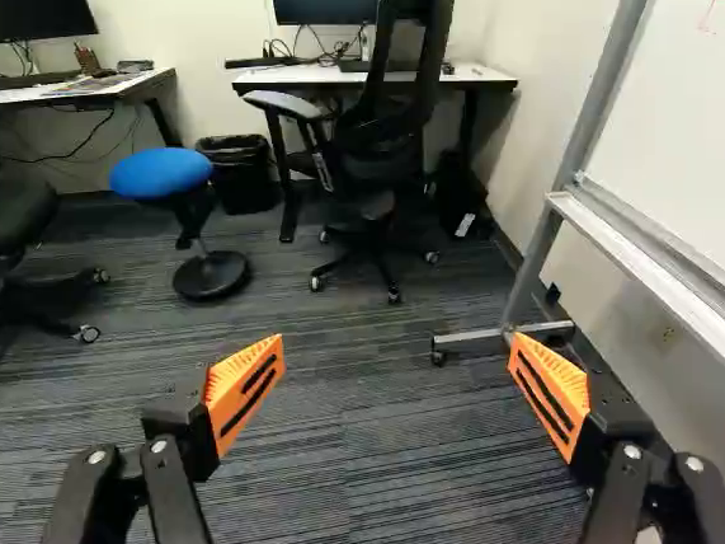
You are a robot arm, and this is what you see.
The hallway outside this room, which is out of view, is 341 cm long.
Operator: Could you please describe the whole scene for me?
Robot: This is an office with a striped dark grey carpet, two desks with monitors, wheeled chairs and a blue-topped stool. A whiteboard on a wheeled metal frame stands on the right. Two orange gripper fingers with black mounts reach in from the bottom of the view.
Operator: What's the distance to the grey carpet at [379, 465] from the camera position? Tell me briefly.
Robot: About 863 mm.
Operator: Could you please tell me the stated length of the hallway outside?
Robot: 341 cm.
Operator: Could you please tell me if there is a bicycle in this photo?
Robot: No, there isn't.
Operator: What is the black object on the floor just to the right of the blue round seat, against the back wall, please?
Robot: A trash bin with a black liner.
